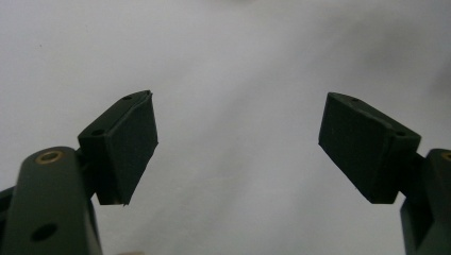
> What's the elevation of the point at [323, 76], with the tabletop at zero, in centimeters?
0.0
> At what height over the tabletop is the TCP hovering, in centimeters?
7.3
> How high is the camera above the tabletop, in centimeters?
16.5
